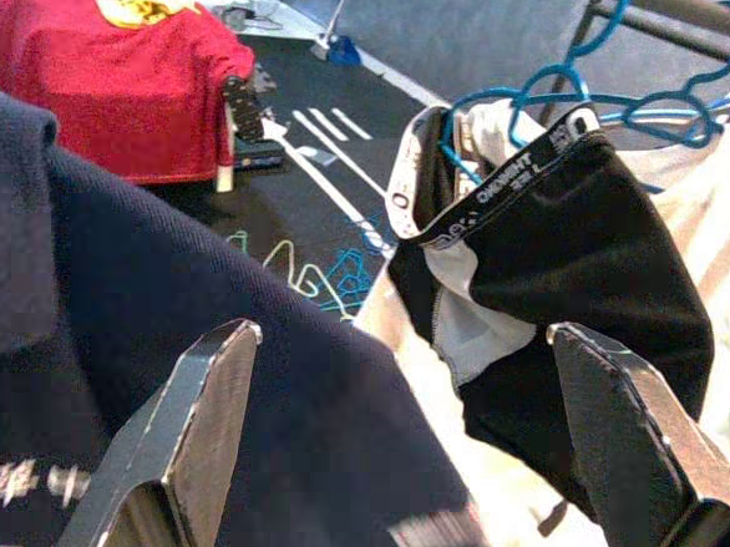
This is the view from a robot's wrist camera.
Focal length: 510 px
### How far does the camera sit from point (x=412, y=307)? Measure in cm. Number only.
47.2

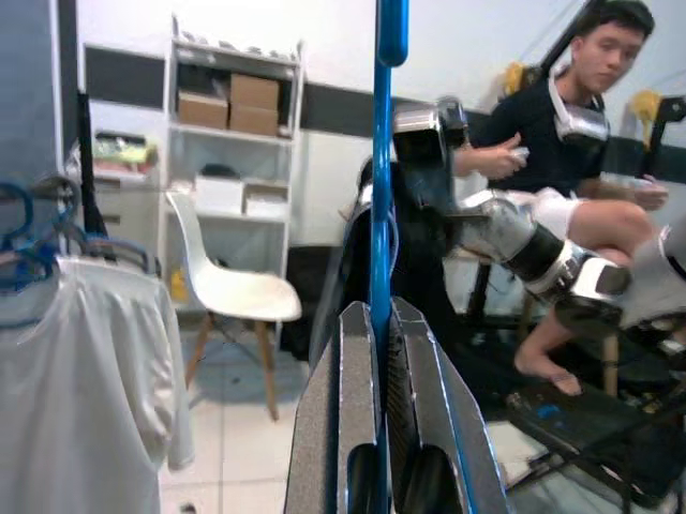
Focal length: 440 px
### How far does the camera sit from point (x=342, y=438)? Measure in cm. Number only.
6.4

